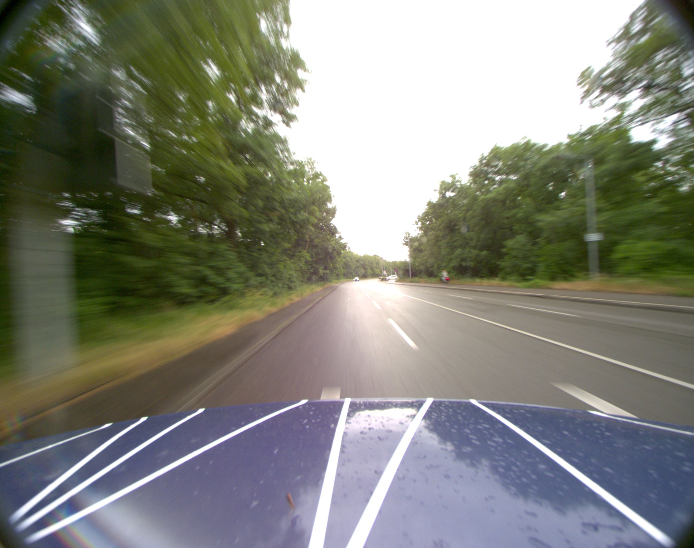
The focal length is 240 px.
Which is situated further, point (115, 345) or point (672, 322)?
point (672, 322)

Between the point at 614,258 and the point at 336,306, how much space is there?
18720 mm

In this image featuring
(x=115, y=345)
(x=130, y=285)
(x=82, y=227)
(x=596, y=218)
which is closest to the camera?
(x=115, y=345)

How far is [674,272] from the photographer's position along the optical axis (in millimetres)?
11841

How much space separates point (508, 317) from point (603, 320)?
248 centimetres

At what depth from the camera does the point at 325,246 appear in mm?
29653

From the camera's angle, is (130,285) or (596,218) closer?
(130,285)

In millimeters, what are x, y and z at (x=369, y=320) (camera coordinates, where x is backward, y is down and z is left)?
(-8960, 1602, -785)

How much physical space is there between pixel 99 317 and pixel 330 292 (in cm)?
1766

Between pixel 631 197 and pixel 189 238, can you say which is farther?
pixel 631 197

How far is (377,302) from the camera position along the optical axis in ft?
47.3

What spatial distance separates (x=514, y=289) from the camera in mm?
18321

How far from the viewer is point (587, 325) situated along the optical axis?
705cm

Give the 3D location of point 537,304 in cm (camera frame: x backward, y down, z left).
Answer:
(-1165, 133, -902)

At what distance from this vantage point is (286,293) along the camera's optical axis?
16.3m

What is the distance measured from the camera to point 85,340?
518 cm

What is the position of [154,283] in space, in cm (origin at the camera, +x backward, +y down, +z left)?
(-711, 21, 565)

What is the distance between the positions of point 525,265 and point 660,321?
46.3ft

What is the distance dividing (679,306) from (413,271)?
4297cm

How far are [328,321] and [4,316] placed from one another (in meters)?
6.97

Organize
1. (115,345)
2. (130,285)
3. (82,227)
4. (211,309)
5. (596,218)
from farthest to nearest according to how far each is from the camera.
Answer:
1. (596,218)
2. (82,227)
3. (211,309)
4. (130,285)
5. (115,345)

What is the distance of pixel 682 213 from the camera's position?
14.8 m

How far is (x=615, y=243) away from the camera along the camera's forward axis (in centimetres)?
1526
